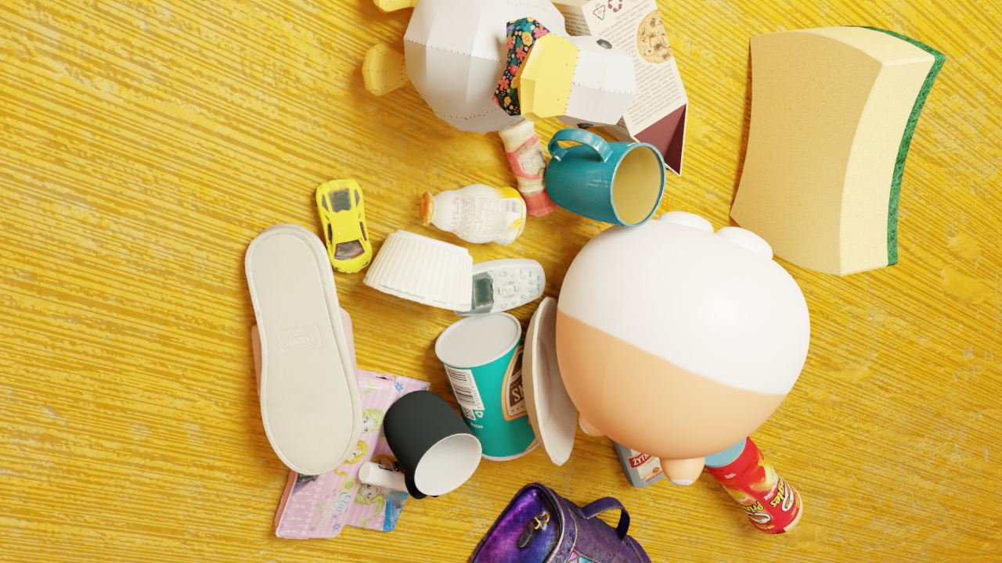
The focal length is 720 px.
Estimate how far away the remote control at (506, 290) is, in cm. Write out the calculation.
Edge pixels: (456, 313), (542, 267)
Actual size across the line of sight ≈ 11.2 cm
Size in the image = √((542 - 456)² + (313 - 267)²) = 98 px
Depth = focal length × actual size / size in the image = 720 × 11.2 / 98 = 82.3 cm
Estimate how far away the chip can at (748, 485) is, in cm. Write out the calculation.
Edge pixels: (712, 456), (776, 533)
Actual size across the line of sight ≈ 15.1 cm
Size in the image = √((776 - 712)² + (533 - 456)²) = 100 px
Depth = focal length × actual size / size in the image = 720 × 15.1 / 100 = 108.7 cm
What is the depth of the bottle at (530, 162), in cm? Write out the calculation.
Edge pixels: (514, 123), (546, 215)
Actual size across the line of sight ≈ 10.4 cm
Size in the image = √((546 - 514)² + (215 - 123)²) = 97 px
Depth = focal length × actual size / size in the image = 720 × 10.4 / 97 = 77.2 cm
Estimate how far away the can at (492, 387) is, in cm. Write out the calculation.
Edge pixels: (477, 314), (498, 461)
Actual size across the line of sight ≈ 17.3 cm
Size in the image = √((498 - 477)² + (461 - 314)²) = 148 px
Depth = focal length × actual size / size in the image = 720 × 17.3 / 148 = 84.2 cm
